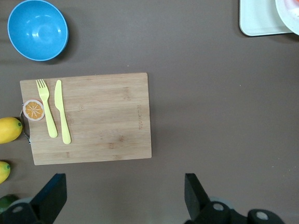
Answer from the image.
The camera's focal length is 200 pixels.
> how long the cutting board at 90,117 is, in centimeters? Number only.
34.5
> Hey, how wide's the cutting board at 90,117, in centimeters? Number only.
23.8
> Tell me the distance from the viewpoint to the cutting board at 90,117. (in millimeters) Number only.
538
